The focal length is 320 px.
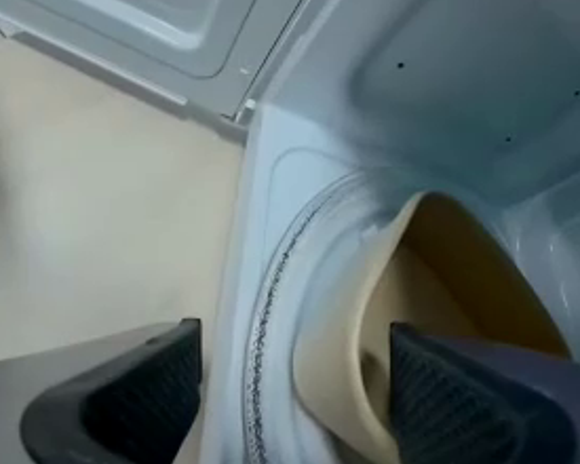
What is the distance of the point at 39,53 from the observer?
0.536 feet

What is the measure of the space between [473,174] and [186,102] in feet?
0.78

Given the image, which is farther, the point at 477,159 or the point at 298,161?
the point at 477,159

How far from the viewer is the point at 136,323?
0.15 meters

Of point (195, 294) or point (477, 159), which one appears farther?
point (477, 159)

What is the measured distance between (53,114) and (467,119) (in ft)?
0.91

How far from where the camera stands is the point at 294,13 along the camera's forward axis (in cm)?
13.7

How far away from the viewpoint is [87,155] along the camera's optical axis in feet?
0.55

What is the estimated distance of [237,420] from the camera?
131 millimetres

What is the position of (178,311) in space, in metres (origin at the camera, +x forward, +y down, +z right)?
(0.166, 0.043, -0.059)

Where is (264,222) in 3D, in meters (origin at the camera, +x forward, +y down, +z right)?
(0.164, -0.005, -0.013)

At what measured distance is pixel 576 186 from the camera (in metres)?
0.23

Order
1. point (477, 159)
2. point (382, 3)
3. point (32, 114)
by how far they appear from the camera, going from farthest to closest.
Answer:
point (477, 159), point (32, 114), point (382, 3)

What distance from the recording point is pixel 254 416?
134 millimetres

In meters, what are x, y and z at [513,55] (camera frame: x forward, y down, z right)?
(0.147, -0.098, 0.134)

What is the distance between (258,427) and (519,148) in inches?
10.26

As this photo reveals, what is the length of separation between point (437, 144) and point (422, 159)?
0.02 m

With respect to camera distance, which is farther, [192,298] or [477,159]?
[477,159]

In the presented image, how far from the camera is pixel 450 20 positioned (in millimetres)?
132

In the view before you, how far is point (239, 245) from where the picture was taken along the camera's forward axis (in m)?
0.16

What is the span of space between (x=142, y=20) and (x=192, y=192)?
11.1 centimetres

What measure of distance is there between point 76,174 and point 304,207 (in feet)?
0.44

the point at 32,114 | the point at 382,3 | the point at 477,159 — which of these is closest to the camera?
the point at 382,3
